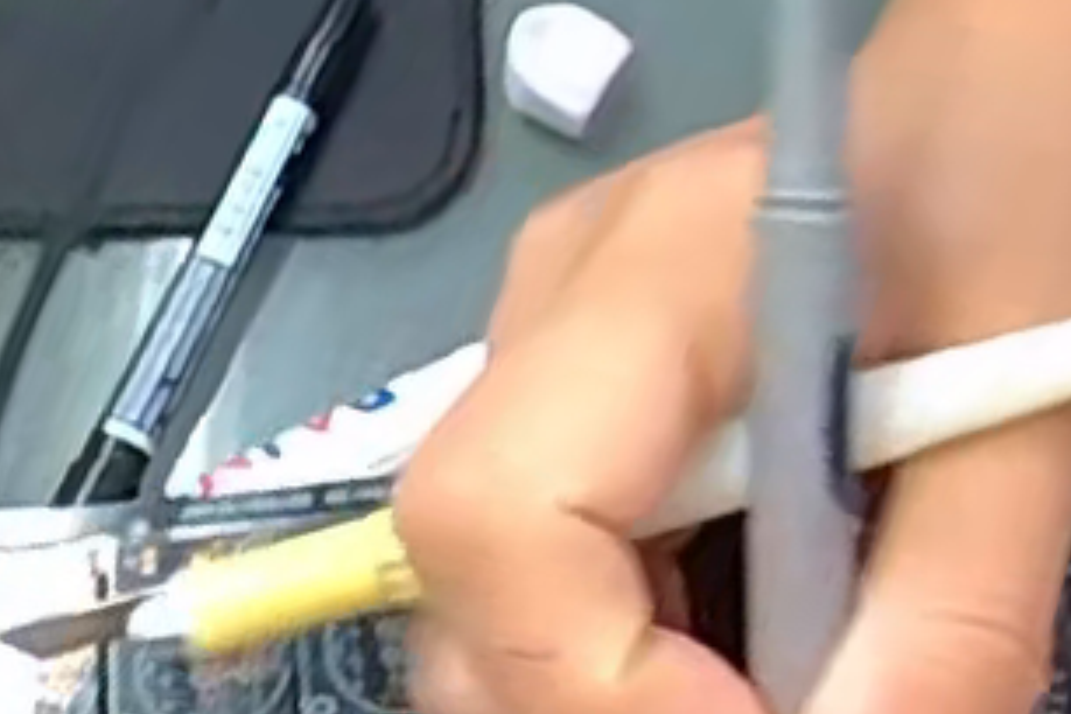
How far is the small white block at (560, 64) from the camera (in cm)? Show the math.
Edges: (588, 9), (530, 125)
True span ≈ 2.2 cm
Span in pixels = √((588 − 530)² + (125 − 9)²) = 130 px
Focal length ≈ 2010 px
Depth = focal length × true span / span in pixels = 2010 × 2.2 / 130 = 34.0 cm
